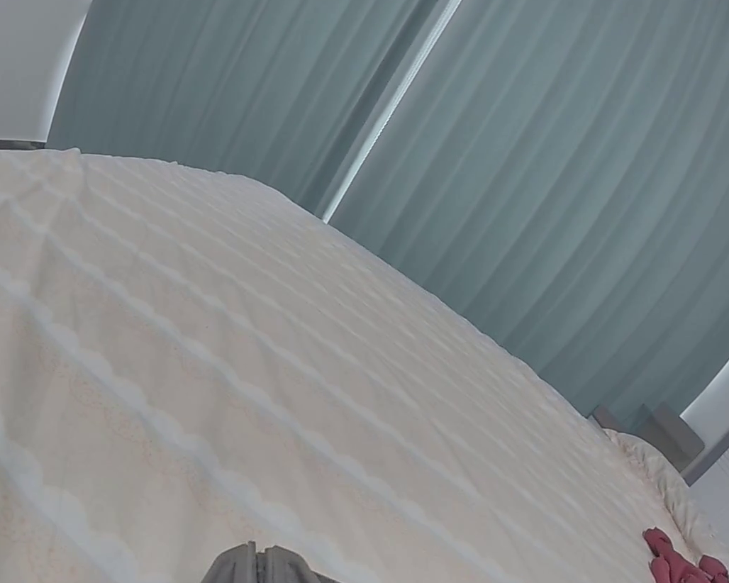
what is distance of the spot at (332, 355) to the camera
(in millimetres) 374 mm
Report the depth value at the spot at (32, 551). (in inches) 2.9 in
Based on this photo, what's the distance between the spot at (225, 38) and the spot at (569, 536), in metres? 1.822 m
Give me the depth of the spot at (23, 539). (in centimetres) 7.5 cm
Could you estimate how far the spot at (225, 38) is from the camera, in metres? 1.335 m
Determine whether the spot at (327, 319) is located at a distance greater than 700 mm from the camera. no
